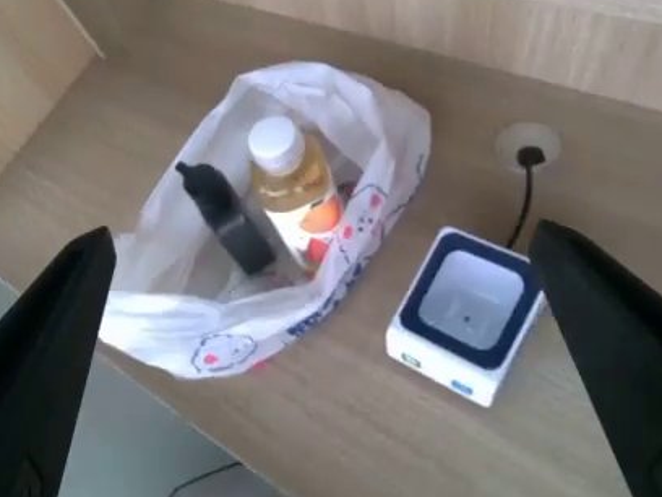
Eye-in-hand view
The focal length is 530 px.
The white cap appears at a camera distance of 14.5 inches.
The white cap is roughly 1.7 inches across.
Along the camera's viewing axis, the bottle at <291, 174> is 15.2 inches out.
